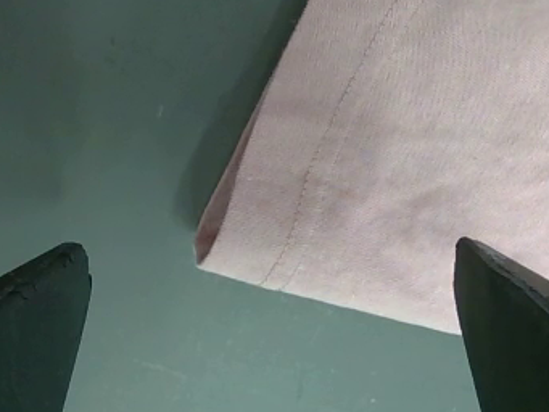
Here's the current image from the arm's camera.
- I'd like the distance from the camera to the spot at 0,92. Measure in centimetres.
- 14.9 cm
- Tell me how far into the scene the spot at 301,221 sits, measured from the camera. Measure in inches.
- 6.8 in
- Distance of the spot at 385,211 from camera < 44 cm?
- Yes
